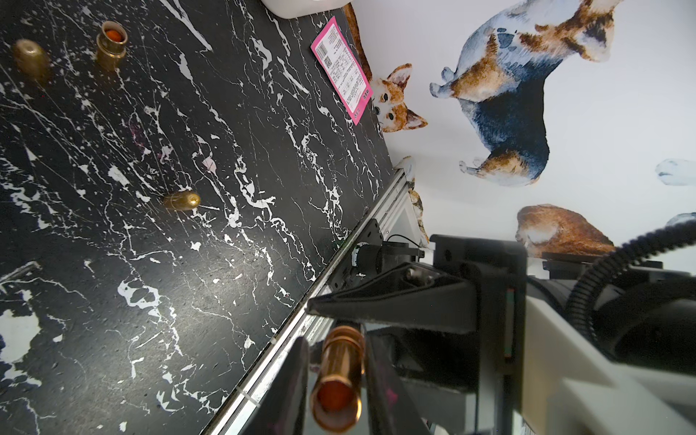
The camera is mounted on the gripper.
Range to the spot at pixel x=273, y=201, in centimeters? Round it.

The spot at pixel x=273, y=201 sits 38 centimeters from the camera.

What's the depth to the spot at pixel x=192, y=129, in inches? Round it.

From where the picture was taken, the spot at pixel x=192, y=129 is about 12 inches away.

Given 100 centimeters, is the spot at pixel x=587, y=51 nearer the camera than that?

Yes

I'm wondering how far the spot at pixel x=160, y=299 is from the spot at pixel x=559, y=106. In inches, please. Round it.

The distance from the spot at pixel x=559, y=106 to the spot at pixel x=160, y=299 is 27 inches.

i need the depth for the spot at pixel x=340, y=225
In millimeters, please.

From the lens, the spot at pixel x=340, y=225 is about 503 millimeters away.

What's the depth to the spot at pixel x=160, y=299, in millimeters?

The spot at pixel x=160, y=299 appears at a camera distance of 275 millimeters.

